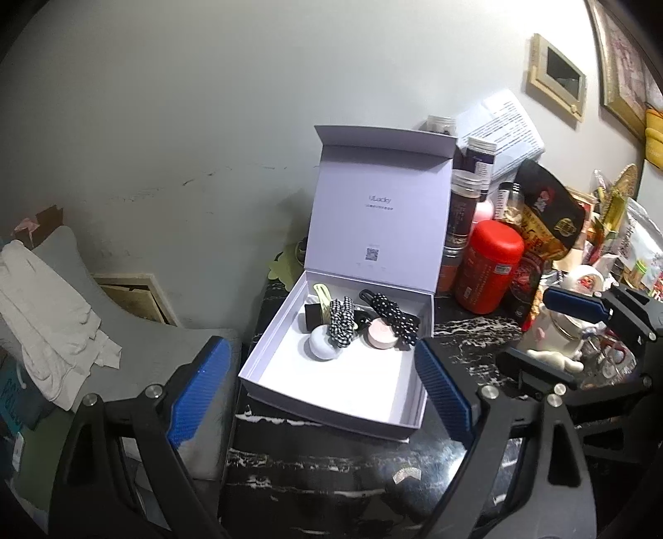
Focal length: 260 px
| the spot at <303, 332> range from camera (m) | 0.407 |
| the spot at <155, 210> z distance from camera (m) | 0.565 |
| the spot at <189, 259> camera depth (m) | 0.659 |
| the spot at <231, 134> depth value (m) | 0.463 |
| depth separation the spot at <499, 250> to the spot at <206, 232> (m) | 0.272 |
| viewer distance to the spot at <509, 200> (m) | 0.374 |
